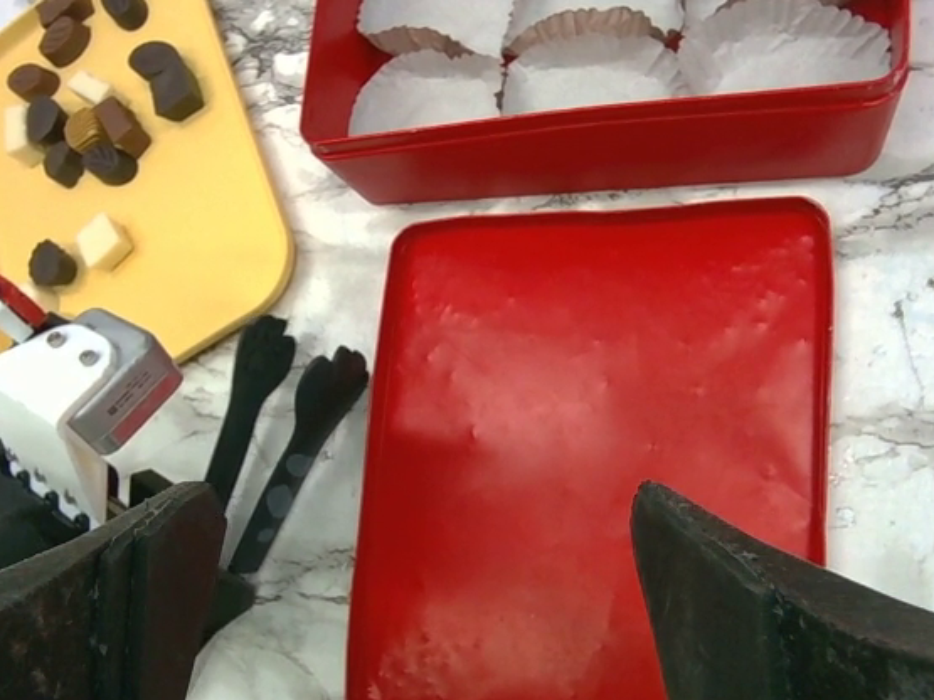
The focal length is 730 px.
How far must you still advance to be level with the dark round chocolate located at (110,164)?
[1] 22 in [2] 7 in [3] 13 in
3

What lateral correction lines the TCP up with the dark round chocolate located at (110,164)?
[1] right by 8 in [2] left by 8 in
2

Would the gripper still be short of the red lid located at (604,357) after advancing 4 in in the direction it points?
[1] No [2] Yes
2

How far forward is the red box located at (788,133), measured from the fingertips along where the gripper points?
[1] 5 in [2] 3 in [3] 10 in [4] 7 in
4

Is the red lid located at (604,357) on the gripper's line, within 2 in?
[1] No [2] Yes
1

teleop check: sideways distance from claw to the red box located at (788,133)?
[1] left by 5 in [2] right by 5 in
2

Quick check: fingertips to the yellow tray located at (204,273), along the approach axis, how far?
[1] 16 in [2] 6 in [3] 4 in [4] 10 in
4

